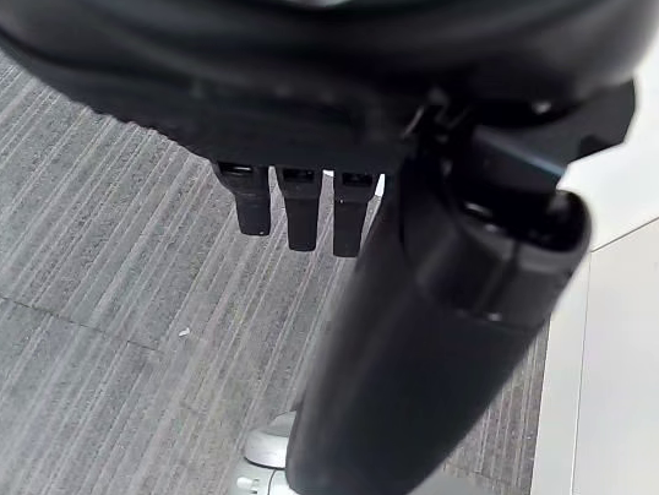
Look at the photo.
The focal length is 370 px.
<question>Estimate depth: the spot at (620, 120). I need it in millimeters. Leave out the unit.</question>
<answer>59</answer>
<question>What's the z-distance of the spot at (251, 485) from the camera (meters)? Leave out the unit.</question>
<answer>0.350</answer>
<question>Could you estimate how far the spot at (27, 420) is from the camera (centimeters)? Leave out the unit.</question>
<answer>57.2</answer>
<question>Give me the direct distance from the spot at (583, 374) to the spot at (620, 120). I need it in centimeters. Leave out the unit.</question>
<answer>70.9</answer>
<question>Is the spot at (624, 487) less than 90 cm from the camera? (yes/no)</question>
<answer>yes</answer>
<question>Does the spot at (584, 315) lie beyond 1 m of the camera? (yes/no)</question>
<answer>no</answer>
